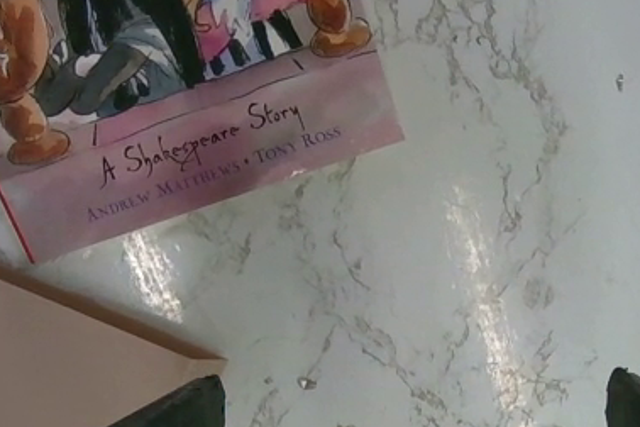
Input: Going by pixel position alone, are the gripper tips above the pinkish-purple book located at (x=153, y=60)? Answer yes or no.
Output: No
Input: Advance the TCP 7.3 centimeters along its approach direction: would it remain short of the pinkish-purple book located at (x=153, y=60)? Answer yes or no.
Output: Yes
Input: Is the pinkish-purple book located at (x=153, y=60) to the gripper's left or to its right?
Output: Left
